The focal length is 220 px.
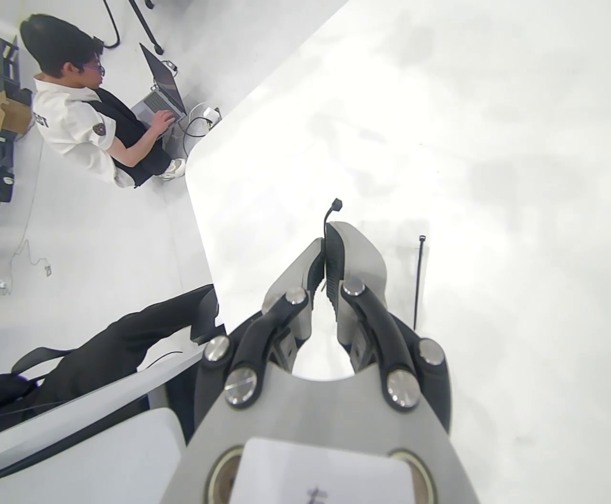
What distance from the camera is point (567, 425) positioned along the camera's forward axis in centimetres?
15.9

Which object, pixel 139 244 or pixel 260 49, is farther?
pixel 139 244

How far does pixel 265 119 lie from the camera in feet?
0.98

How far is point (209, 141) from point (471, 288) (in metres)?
0.41

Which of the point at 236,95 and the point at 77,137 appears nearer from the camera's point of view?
the point at 77,137

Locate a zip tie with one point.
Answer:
(335, 204)

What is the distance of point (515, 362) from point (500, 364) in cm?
1.1

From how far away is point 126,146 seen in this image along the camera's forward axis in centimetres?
117.4

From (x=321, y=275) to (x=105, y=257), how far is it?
98.82 inches

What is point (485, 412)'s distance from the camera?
0.592 ft

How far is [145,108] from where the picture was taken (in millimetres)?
1327

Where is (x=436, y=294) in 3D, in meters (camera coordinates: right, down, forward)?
(0.106, 0.056, 0.200)

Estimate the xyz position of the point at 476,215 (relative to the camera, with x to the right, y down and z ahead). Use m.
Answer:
(0.137, -0.018, 0.190)

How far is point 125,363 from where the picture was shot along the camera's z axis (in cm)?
73.6

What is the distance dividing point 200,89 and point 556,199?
184.5 centimetres

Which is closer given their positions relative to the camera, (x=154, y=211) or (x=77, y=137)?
(x=77, y=137)

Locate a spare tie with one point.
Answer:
(419, 281)

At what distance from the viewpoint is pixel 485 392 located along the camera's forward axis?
181mm

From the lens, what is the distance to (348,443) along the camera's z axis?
49mm
